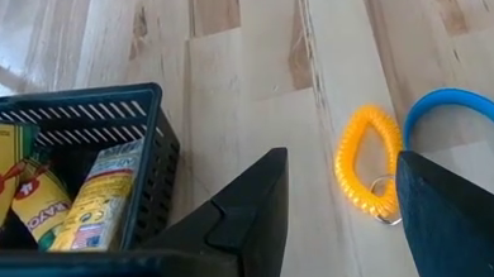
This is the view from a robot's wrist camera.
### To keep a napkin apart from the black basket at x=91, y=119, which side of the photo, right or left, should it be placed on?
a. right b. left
a.

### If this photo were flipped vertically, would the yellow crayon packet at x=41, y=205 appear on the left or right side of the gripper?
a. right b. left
b.

